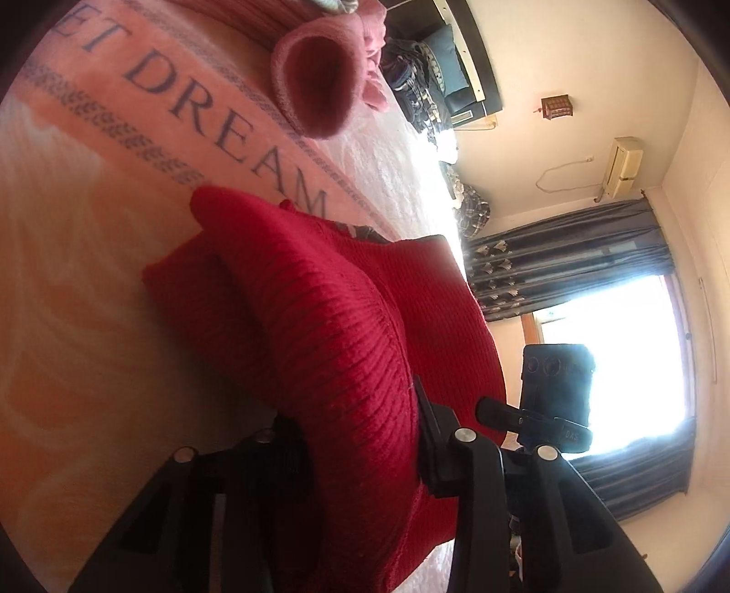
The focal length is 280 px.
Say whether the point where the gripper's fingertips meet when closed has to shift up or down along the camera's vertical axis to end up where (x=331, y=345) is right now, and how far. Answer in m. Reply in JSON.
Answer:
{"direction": "up", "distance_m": 0.026}

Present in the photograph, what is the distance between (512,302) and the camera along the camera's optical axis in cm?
243.9

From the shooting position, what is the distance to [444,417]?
89 mm

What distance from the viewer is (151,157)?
91mm

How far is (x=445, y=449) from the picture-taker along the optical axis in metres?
0.07

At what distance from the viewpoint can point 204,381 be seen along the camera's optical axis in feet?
0.36

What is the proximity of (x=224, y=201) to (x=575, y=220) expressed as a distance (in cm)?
322.7

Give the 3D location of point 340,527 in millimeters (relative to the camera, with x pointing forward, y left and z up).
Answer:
(63, 7, -63)

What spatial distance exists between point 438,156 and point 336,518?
61.12 inches

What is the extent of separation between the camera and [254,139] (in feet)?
0.53

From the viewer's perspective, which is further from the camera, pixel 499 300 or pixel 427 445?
pixel 499 300

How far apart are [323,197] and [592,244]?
3.06m

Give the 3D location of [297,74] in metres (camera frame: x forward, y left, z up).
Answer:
(0.172, 0.057, 0.203)

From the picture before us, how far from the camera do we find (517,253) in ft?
8.27

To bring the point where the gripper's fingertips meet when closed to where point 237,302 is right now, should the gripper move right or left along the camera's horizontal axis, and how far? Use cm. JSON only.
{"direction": "left", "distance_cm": 4.3}

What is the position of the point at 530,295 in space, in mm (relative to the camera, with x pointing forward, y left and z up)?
(2371, -1611, 143)

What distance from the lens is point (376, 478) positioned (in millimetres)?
63

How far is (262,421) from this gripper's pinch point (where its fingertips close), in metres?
0.06

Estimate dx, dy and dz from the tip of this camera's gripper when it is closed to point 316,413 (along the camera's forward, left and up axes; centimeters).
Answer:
(-6.5, 1.2, 0.9)

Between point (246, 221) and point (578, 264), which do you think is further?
point (578, 264)

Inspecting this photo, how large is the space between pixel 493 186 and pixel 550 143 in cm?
73.3

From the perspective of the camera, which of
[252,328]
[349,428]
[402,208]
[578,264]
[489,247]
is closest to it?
[349,428]

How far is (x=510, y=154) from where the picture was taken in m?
1.82

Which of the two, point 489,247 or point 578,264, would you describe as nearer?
point 578,264

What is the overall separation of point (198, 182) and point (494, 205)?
9.725ft

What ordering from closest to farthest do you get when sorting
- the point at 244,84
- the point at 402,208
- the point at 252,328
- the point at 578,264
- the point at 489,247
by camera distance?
the point at 252,328
the point at 244,84
the point at 402,208
the point at 578,264
the point at 489,247

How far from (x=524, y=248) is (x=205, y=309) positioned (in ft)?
9.86
